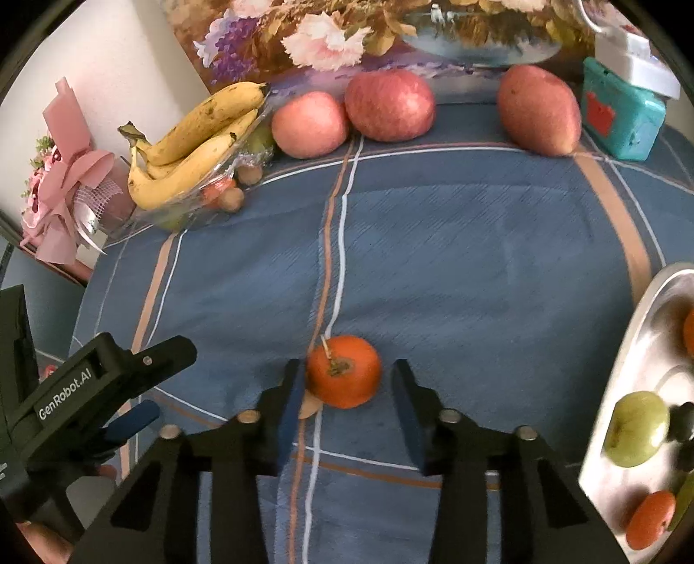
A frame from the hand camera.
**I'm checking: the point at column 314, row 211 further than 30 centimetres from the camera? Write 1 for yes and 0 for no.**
0

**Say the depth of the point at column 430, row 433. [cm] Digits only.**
7.2

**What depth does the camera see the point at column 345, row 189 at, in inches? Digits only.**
7.4

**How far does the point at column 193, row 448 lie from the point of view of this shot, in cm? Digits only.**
6.2

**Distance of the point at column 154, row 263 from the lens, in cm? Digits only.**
26.8

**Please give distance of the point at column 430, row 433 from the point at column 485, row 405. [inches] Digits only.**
2.3

